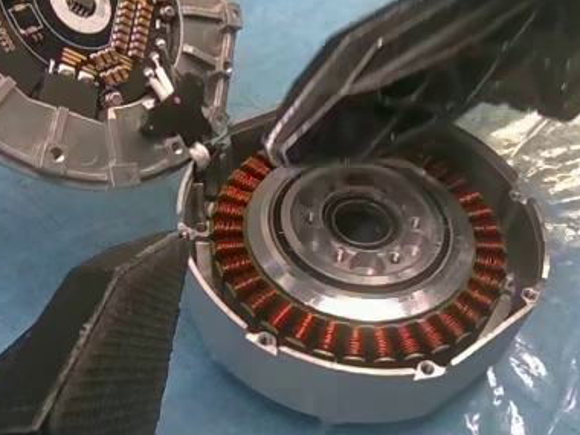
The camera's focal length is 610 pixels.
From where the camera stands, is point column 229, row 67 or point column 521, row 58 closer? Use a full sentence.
From the camera's viewpoint, the closer of point column 229, row 67 and point column 521, row 58 is point column 521, row 58.

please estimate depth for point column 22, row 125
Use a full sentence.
The z-distance from the camera to point column 22, row 125 is 0.125 metres.

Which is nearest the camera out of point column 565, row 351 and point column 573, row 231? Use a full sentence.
Checking point column 565, row 351 against point column 573, row 231, the one with less depth is point column 565, row 351.

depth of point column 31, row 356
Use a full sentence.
The camera sees point column 31, row 356 at a depth of 0.067 metres.

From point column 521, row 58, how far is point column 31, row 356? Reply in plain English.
Straight-line distance, point column 521, row 58 to point column 31, row 356: 0.116 metres.

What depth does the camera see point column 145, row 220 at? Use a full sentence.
From where the picture was taken, point column 145, row 220 is about 0.180 metres away.

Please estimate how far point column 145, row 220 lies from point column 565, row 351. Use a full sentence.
The vector from point column 145, row 220 to point column 565, row 351 has a length of 0.125 metres.

